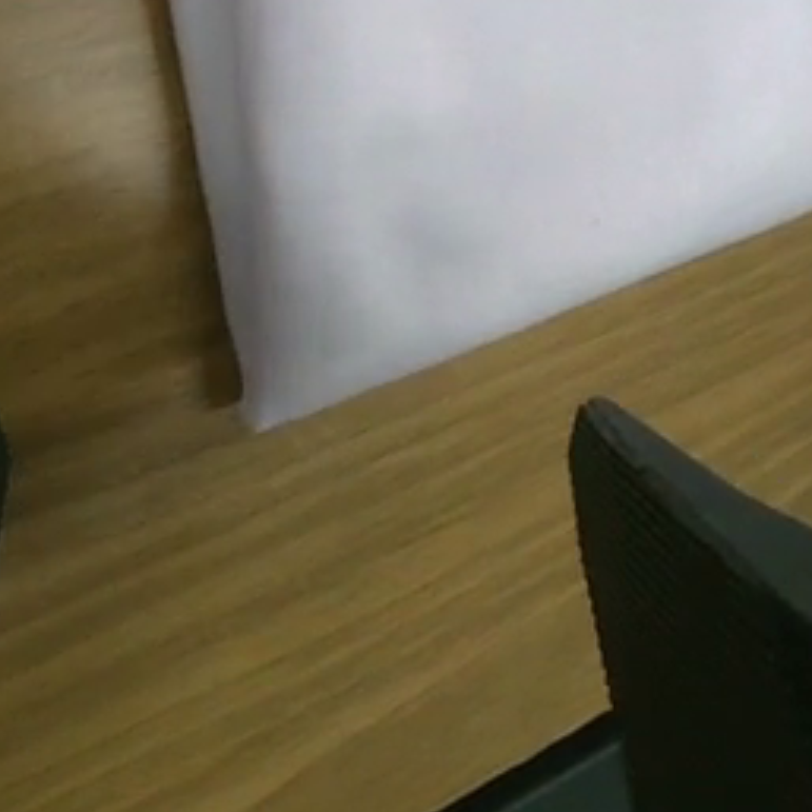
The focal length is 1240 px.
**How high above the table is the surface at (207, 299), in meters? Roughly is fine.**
0.00

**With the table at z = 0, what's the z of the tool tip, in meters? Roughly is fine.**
0.03

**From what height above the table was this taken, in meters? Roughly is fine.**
0.15

